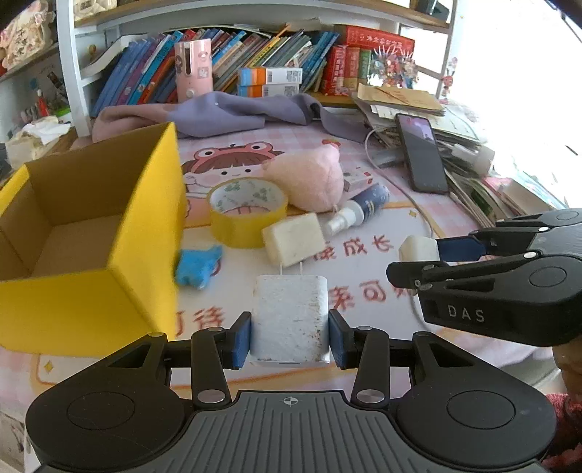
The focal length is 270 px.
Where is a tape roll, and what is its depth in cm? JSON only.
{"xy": [245, 206], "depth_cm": 34.0}
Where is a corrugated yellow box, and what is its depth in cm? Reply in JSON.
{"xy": [91, 221], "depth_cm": 30.5}
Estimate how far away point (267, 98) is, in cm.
50.9
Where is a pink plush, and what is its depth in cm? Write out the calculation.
Location: (310, 176)
Edge pixels: (298, 151), (317, 212)
Apparent size = sqrt((317 - 298)**2 + (212 - 151)**2) = 64 px
Physical size ~ 7.6 cm
Depth = focal length * physical size / apparent size = 270 * 7.6 / 64 = 32.1 cm
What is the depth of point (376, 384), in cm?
6.5
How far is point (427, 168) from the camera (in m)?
0.40
